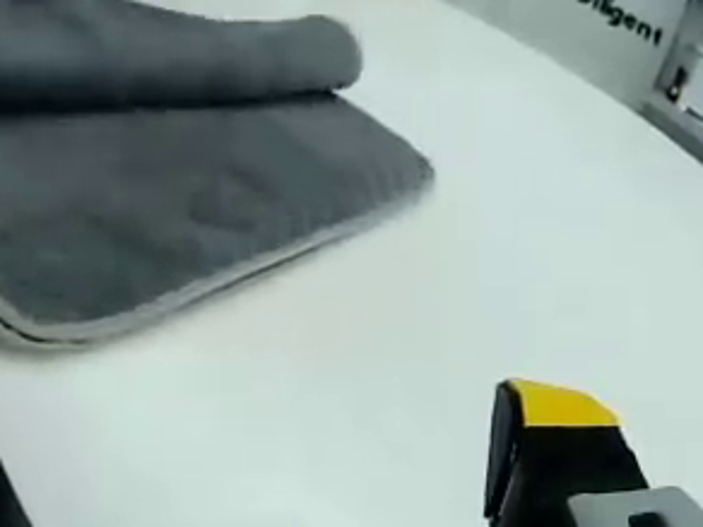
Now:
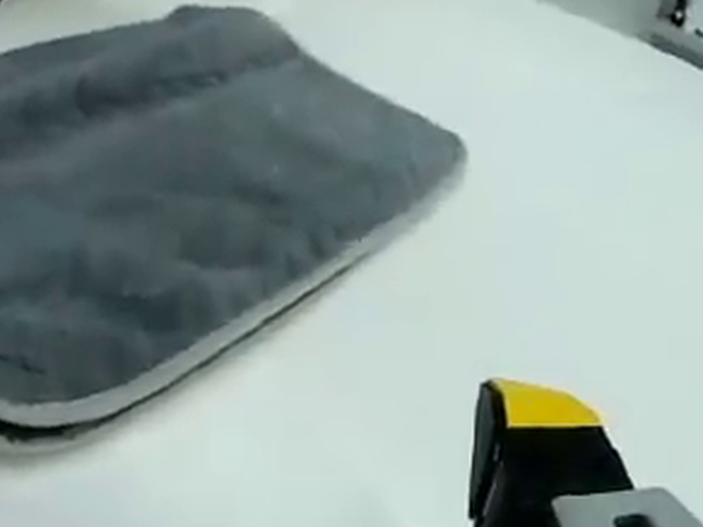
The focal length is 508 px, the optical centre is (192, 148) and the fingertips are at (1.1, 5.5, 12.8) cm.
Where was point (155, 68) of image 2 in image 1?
[172, 46]
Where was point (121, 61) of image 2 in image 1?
[143, 32]
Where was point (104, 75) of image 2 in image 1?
[131, 45]
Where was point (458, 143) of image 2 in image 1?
[427, 165]
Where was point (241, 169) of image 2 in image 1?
[238, 148]
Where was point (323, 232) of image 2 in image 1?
[301, 215]
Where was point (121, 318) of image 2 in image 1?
[125, 255]
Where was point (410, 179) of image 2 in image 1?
[379, 186]
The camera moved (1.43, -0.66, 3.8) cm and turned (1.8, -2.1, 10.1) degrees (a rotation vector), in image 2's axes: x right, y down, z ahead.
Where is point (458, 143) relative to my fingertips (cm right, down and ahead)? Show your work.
Same point in image 1: (427, 165)
Lens distortion: too large to triangulate
Estimated depth ≈ 31.3 cm
Right of the camera ≈ 18.2 cm
Down from the camera ≈ -0.4 cm
Offset = (right, down, depth) - fingertips = (18.2, -0.4, 31.3) - (1.1, 5.5, 12.8) = (17.1, -5.9, 18.5) cm
Is that point where the fingertips would close? no
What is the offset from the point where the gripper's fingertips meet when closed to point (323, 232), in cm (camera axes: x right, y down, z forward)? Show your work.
Same point in image 1: (301, 215)
Lens distortion: too large to triangulate
Estimated depth ≈ 23.5 cm
Right of the camera ≈ 6.3 cm
Down from the camera ≈ 4.0 cm
Offset = (right, down, depth) - fingertips = (6.3, 4.0, 23.5) - (1.1, 5.5, 12.8) = (5.2, -1.5, 10.7) cm
Is that point where the fingertips would close? no
